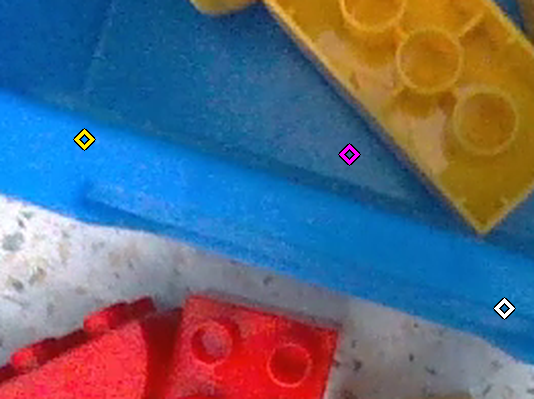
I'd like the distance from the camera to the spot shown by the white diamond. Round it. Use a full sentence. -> The image puts the spot shown by the white diamond at a depth of 12 centimeters.
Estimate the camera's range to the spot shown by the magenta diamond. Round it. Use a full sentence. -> The range from the camera to the spot shown by the magenta diamond is 17 centimeters.
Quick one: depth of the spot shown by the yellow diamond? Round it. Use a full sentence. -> By my estimate, the spot shown by the yellow diamond is 13 centimeters from the camera.
